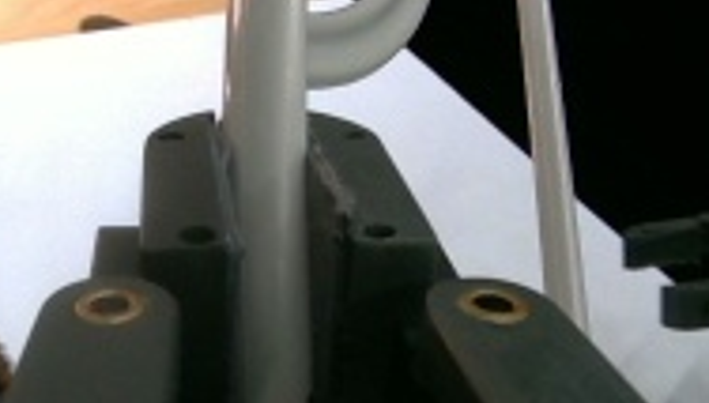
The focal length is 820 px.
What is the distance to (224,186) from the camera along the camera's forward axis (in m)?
0.098

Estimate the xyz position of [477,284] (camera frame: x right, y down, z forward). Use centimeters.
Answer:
(1.2, 0.9, 8.7)

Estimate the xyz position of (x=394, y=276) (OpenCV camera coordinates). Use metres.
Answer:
(0.004, 0.008, 0.088)

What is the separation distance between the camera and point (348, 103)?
626 mm

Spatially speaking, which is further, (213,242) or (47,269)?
(47,269)

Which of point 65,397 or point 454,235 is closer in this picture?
point 65,397

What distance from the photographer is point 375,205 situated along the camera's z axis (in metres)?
0.095

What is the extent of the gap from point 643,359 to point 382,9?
18.84 inches

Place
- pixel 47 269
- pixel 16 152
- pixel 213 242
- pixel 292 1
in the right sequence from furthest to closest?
pixel 16 152
pixel 47 269
pixel 292 1
pixel 213 242

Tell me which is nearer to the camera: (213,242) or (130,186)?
(213,242)

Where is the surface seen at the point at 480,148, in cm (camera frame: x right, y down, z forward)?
(9.6, -4.1, 67.8)

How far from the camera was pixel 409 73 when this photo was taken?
2.348 feet

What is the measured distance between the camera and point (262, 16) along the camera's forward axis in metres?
0.106

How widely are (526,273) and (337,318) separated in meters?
0.502

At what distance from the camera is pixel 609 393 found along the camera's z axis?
71 millimetres

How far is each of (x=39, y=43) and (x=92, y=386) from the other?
0.483 m

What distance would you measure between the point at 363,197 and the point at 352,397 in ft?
0.074

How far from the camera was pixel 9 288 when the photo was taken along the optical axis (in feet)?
1.151

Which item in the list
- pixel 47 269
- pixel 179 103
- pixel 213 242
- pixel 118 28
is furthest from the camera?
pixel 118 28

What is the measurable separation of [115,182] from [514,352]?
1.285ft

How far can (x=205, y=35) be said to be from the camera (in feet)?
1.987

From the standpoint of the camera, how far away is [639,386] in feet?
1.790

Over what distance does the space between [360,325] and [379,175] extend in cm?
2.2
